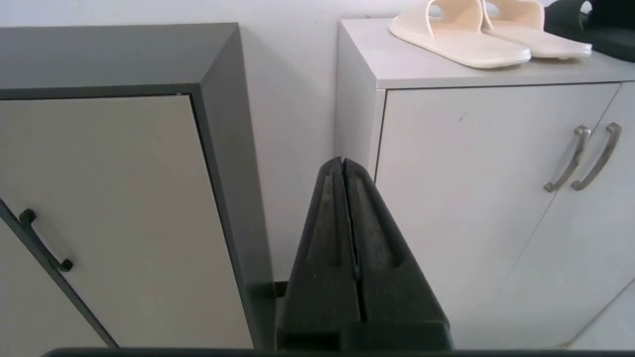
<question>If you stretched a string from the spot at pixel <322, 146> straight to the spot at pixel <124, 216>, how long would it be? (Unit: cm)</question>
<answer>35.0</answer>
<question>Where along the depth axis is the spot at pixel <56, 207>, counting from the camera? (Unit: cm)</question>
<answer>33.0</answer>
<question>Distance, the spot at pixel <529, 116> to the spot at pixel <21, 318>? (Unit: cm)</question>
<answer>64.6</answer>
